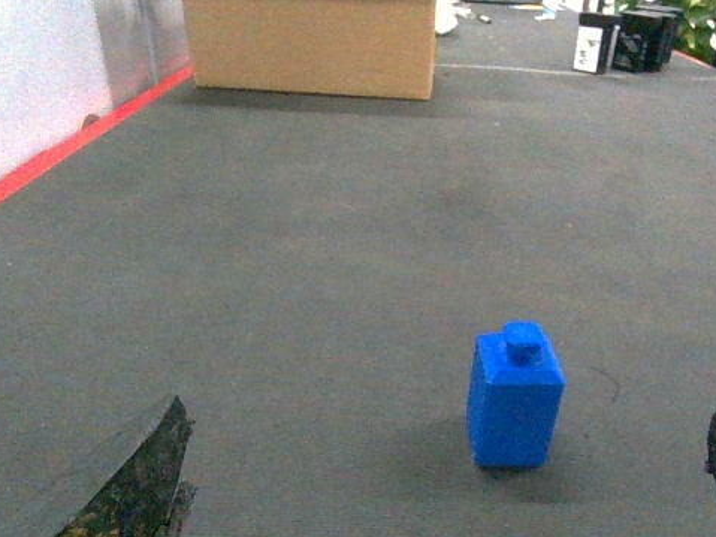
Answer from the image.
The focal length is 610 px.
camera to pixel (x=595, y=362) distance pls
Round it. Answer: I'd say 45 centimetres.
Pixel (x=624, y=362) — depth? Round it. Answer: Estimated at 45 centimetres.
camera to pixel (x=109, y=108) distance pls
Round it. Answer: Somewhere near 106 centimetres.
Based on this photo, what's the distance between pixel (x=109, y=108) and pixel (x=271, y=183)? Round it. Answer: I'd say 44 centimetres.
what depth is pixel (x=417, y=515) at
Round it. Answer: 34 centimetres.
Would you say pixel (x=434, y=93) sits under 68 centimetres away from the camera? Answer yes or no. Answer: no
